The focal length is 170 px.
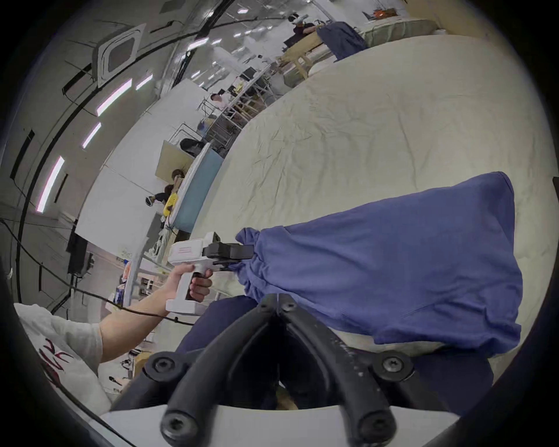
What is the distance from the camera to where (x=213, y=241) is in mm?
410

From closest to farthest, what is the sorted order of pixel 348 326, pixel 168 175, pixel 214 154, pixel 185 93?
pixel 348 326, pixel 214 154, pixel 168 175, pixel 185 93

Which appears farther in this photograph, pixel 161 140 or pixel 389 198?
pixel 161 140

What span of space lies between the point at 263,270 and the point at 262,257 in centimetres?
3.0

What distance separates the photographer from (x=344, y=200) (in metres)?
0.268

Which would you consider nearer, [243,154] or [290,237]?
[290,237]

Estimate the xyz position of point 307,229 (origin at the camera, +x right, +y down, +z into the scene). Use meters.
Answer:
(0.048, 0.009, 0.280)

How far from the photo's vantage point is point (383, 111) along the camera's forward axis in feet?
0.871

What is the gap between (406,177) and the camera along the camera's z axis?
0.645 feet

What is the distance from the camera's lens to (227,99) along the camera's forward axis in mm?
3208

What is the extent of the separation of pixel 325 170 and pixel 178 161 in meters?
3.816

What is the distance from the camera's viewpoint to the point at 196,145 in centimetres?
334.5

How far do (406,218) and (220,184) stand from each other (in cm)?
84.0

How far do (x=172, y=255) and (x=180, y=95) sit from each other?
707.2 centimetres

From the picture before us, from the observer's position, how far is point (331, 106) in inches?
16.52

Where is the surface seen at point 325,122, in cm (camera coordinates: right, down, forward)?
(13.1, -28.9, 40.1)

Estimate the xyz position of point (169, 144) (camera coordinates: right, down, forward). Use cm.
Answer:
(-225.2, -161.3, 262.2)

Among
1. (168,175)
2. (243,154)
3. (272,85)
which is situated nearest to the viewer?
(243,154)

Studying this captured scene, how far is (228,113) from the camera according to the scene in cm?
326.4

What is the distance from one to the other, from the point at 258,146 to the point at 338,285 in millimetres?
666

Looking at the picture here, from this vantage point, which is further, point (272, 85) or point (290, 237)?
point (272, 85)

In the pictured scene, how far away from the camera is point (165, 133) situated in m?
3.933

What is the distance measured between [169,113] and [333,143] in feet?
21.124
